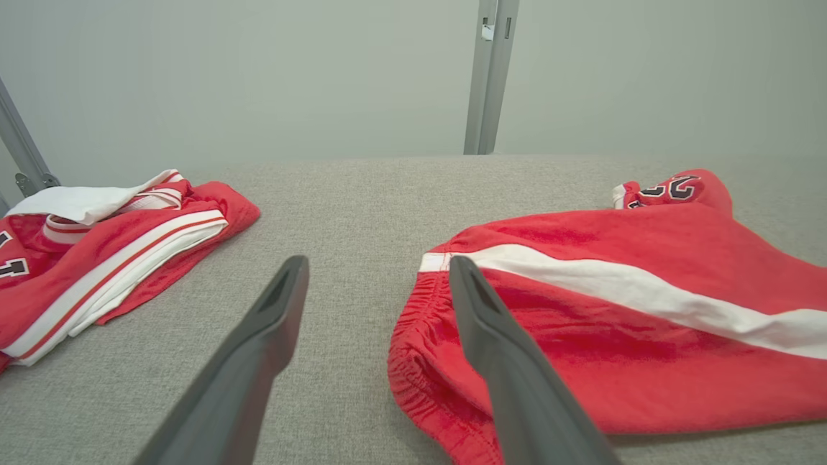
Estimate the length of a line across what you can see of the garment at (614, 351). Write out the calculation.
Actual size ≈ 12.8 cm
Edge pixels: (582, 211), (633, 432)
Size in pixels = √((633 − 582)² + (432 − 211)²) = 227 px
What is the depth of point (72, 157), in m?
0.776
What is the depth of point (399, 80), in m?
0.689
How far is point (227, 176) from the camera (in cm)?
42.9
